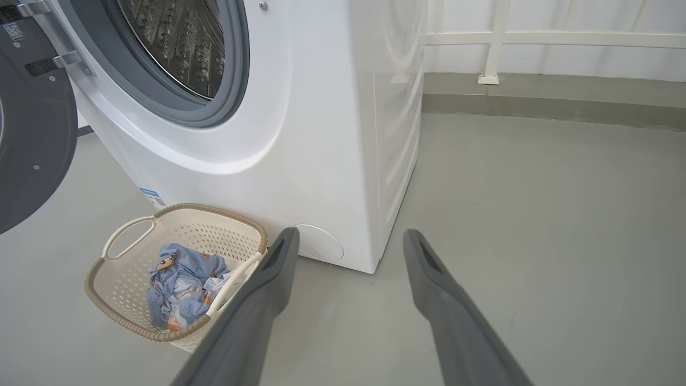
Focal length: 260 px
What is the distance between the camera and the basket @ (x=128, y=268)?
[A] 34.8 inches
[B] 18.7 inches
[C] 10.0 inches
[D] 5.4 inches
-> [B] 18.7 inches
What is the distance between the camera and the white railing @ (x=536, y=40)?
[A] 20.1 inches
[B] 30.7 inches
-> [B] 30.7 inches
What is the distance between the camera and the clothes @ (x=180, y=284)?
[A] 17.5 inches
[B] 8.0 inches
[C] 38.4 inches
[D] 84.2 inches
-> [A] 17.5 inches
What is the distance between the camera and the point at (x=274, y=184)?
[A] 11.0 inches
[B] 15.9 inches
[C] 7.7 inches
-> [B] 15.9 inches
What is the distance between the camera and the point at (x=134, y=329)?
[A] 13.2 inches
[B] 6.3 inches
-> [A] 13.2 inches
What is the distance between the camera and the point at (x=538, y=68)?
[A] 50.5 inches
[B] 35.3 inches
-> [B] 35.3 inches
